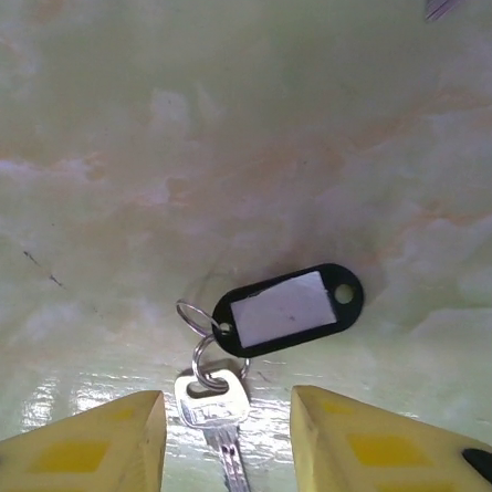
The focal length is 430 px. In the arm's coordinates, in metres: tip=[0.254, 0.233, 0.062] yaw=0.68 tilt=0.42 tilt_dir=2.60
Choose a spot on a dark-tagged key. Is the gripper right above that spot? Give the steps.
Dark-tagged key: pixel (289, 310)
Where the gripper would land: (246, 352)
Error right in the image ≈ 0.013 m
Error up in the image ≈ 0.013 m
Image right, in the arm's axes = (cos(yaw), sin(yaw)) = (cos(0.68), sin(0.68)) = (0.778, 0.629)
Image up, in the arm's axes = (-sin(yaw), cos(yaw)) = (-0.629, 0.778)
Move = error right × image right + error up × image up = 0.013 × (0.778, 0.629) + 0.013 × (-0.629, 0.778) = (0.002, 0.018) m
Goal = tip + move = (0.254, 0.233) + (0.002, 0.018) = (0.256, 0.251) m
Distance to move = √(0.002² + 0.018²) = 0.018 m
Lined up (within 0.02 m)? 0.018 < 0.02, so yes
